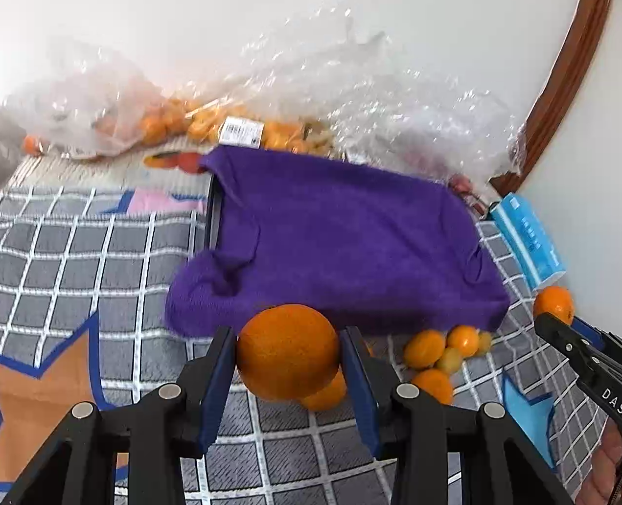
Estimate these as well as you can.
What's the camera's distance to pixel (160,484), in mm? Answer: 40 millimeters
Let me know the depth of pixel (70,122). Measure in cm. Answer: 20.8 centimeters
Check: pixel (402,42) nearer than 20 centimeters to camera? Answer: nope
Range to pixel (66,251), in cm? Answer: 20.8 centimeters
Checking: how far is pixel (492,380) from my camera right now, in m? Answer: 0.258 meters
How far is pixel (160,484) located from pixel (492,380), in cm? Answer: 32.4 centimeters
